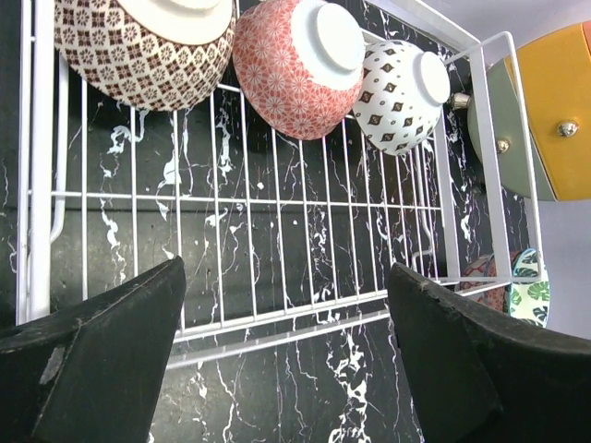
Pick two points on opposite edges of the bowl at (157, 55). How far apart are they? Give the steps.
True size ~ 9.2 cm
Opposite edges: (63, 55), (230, 55)
Size in the image = 230 - 63 = 167 px
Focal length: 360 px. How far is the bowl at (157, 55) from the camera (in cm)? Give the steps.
Depth = focal length * true size / size in the image = 360 * 9.2 / 167 = 19.8 cm
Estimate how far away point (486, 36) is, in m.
0.607
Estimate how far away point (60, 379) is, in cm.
7.1
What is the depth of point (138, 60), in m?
0.190
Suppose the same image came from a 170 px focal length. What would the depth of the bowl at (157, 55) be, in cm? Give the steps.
Depth = focal length * true size / size in the image = 170 * 9.2 / 167 = 9.4 cm
